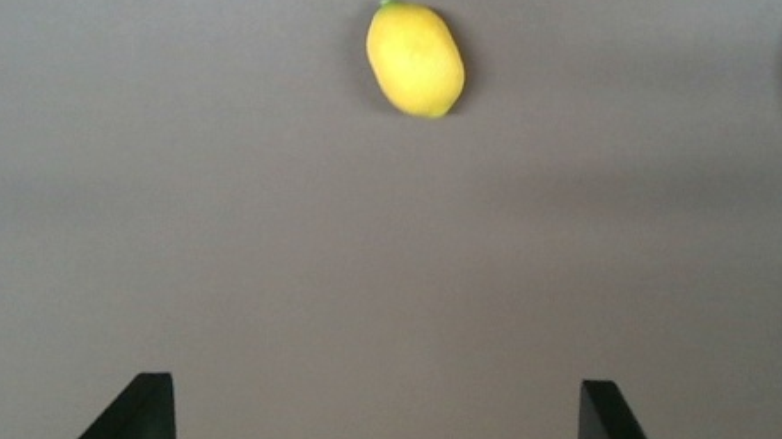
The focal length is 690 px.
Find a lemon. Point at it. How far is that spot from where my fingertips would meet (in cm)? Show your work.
Where the fingertips would meet: pixel (378, 413), depth ~ 16.4 cm
Lemon: pixel (413, 55), depth ~ 47.5 cm
Ahead = object depth - fingertip depth = 47.5 - 16.4 = 31.1 cm
Right of the fingertips ~ 0.5 cm
Down from the fingertips ~ -12.9 cm
Distance = sqrt(ahead**2 + right**2 + down**2) = sqrt(31.1**2 + 0.5**2 + (-12.9)**2) = 33.7 cm
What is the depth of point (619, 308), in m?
0.565
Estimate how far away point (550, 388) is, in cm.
57.9
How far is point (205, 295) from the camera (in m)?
0.570
